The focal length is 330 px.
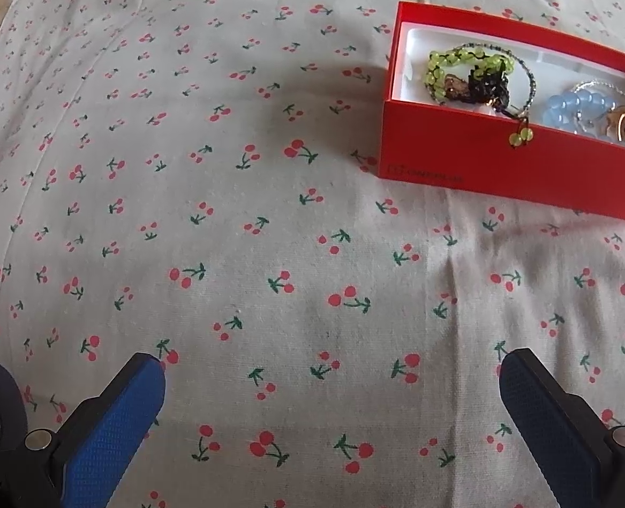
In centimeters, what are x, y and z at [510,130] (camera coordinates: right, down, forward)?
(8.8, -5.4, 15.3)

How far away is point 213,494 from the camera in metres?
0.145

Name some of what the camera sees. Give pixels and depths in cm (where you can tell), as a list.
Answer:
- red box (521, 162): 16.9 cm
- cherry-print cloth (226, 204): 20.7 cm
- green bead bracelet (461, 57)

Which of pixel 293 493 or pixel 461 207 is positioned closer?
pixel 293 493

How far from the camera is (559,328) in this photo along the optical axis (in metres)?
0.163

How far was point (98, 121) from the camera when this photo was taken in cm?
25.9

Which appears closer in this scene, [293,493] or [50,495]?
[50,495]

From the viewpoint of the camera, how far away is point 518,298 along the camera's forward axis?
17.2 centimetres

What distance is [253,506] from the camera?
14.1 centimetres

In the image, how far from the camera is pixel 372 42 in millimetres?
252

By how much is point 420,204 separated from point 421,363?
0.082m

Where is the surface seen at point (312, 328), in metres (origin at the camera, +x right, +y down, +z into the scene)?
(0.000, 0.034, 0.177)

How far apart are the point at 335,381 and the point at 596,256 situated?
15.2 centimetres

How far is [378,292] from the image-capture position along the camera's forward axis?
0.592 ft

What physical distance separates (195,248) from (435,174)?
130 millimetres

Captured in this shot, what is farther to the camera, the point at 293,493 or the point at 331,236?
the point at 331,236

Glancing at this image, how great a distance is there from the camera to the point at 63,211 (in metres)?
0.228

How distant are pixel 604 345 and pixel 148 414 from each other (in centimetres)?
19.8
